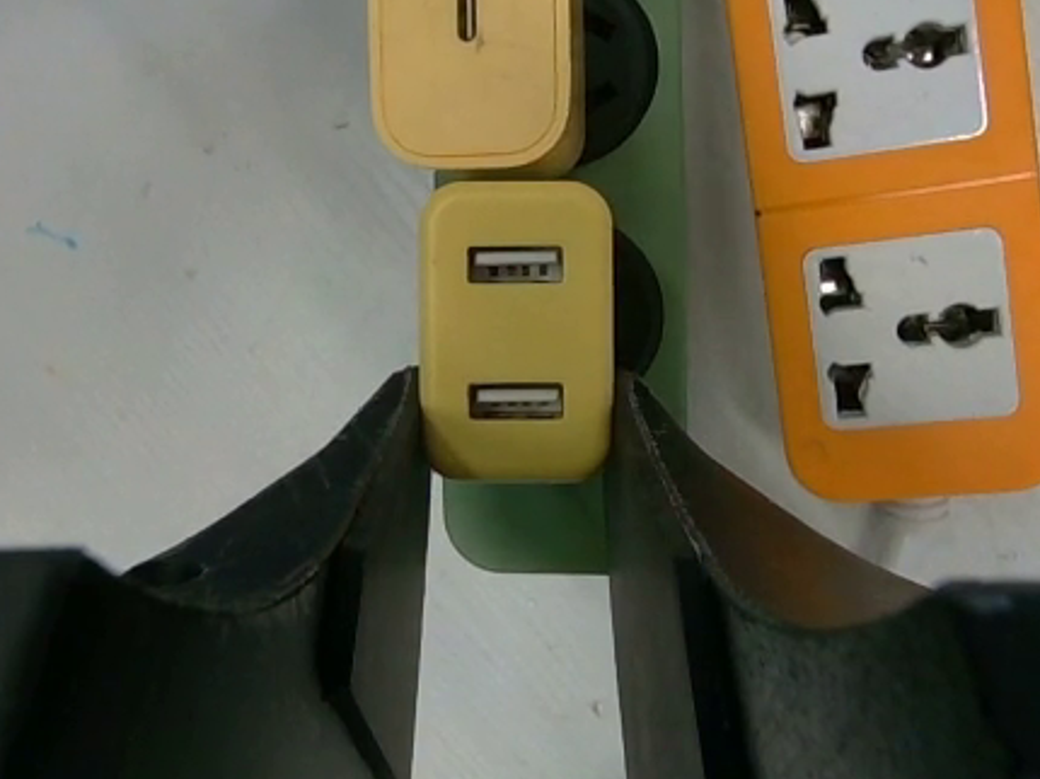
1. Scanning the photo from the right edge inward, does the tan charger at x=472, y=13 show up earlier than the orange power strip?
no
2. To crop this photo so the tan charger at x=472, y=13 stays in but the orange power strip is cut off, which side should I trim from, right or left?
right
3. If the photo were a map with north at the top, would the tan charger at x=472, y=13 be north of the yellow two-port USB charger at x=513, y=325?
yes
